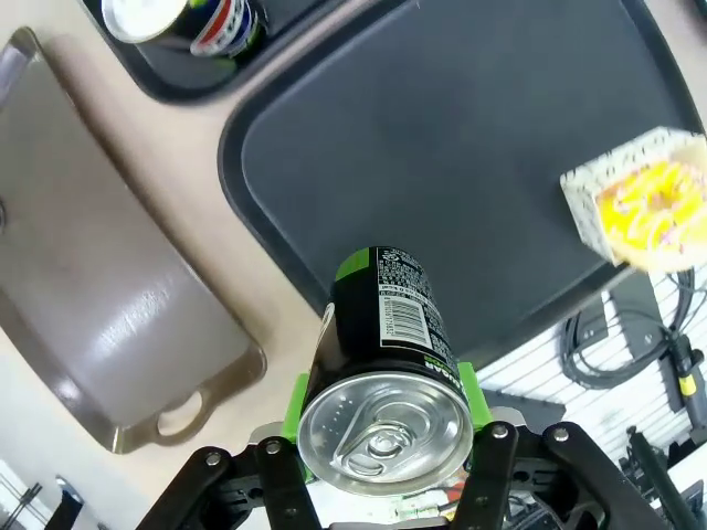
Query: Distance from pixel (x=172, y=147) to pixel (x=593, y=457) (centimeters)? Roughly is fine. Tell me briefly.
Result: The distance is about 31 centimeters.
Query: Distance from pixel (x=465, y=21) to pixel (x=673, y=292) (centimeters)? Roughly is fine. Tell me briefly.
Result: The distance is about 47 centimeters.
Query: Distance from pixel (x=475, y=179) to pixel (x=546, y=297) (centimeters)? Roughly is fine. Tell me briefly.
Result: The distance is about 11 centimeters.
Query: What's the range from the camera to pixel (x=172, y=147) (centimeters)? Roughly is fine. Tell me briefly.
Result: About 27 centimeters from the camera.
